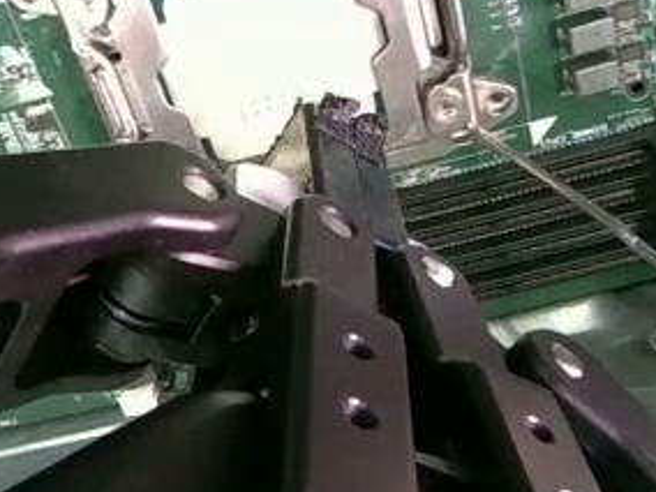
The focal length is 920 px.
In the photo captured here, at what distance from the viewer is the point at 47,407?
0.260m

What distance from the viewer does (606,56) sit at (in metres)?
0.208

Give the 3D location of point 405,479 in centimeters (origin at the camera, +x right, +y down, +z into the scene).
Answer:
(0.6, 2.0, 7.9)

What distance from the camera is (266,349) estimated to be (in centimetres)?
10.0

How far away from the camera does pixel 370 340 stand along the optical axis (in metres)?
0.096

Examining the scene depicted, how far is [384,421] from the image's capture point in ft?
0.279

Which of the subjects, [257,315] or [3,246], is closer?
[3,246]

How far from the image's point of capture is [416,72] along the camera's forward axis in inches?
7.99

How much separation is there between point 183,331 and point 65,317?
14 millimetres

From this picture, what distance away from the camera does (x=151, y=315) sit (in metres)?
0.108

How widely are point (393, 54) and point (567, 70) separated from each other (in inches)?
1.64

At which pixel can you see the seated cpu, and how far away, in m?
(259,28), 0.194 m

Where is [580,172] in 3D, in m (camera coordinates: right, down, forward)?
(0.061, -0.018, 0.226)

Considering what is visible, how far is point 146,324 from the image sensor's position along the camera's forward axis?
109mm

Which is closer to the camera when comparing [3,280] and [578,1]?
[3,280]

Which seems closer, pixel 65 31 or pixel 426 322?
pixel 426 322
